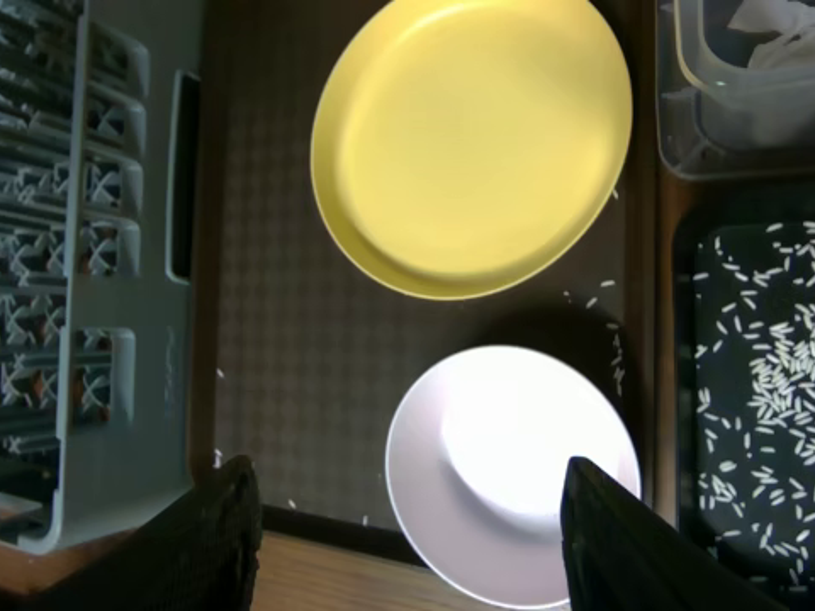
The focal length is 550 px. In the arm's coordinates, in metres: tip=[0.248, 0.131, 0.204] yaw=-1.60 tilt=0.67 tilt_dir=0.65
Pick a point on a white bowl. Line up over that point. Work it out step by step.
White bowl: at (501, 414)
Going straight down, the gripper lands at: (580, 403)
Error right in the image: about -0.044 m
Error up in the image: about -0.010 m
Image right, in the arm's axes = (cos(yaw), sin(yaw)) = (cos(-1.60), sin(-1.60)) = (-0.029, -1.000)
Image up, in the arm's axes = (-sin(yaw), cos(yaw)) = (1.000, -0.029)
Move = error right * image right + error up * image up = -0.044 * (-0.029, -1.000) + (-0.010) * (1.000, -0.029) = (-0.009, 0.044) m
Target = tip + move = (0.248, 0.131) + (-0.009, 0.044) = (0.239, 0.175) m
Distance to move = sqrt((-0.009)^2 + 0.044^2) = 0.045 m
Lined up to begin with (within 0.02 m)? 0.045 >= 0.02, so no
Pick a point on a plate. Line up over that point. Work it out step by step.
Plate: at (471, 133)
Going straight down, the gripper lands at: (580, 403)
Error right in the image: about -0.061 m
Error up in the image: about 0.150 m
Image right, in the arm's axes = (cos(yaw), sin(yaw)) = (cos(-1.60), sin(-1.60)) = (-0.029, -1.000)
Image up, in the arm's axes = (-sin(yaw), cos(yaw)) = (1.000, -0.029)
Move = error right * image right + error up * image up = -0.061 * (-0.029, -1.000) + 0.150 * (1.000, -0.029) = (0.152, 0.057) m
Target = tip + move = (0.248, 0.131) + (0.152, 0.057) = (0.400, 0.188) m
Distance to move = sqrt(0.152^2 + 0.057^2) = 0.162 m
Lined up to begin with (within 0.02 m)? 0.162 >= 0.02, so no
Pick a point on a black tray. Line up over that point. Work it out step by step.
Black tray: at (732, 219)
Going straight down, the gripper lands at: (580, 403)
Error right in the image: about 0.068 m
Error up in the image: about 0.088 m
Image right, in the arm's axes = (cos(yaw), sin(yaw)) = (cos(-1.60), sin(-1.60)) = (-0.029, -1.000)
Image up, in the arm's axes = (-sin(yaw), cos(yaw)) = (1.000, -0.029)
Move = error right * image right + error up * image up = 0.068 * (-0.029, -1.000) + 0.088 * (1.000, -0.029) = (0.086, -0.071) m
Target = tip + move = (0.248, 0.131) + (0.086, -0.071) = (0.334, 0.060) m
Distance to move = sqrt(0.086^2 + (-0.071)^2) = 0.112 m
Lined up to begin with (within 0.02 m)? 0.112 >= 0.02, so no
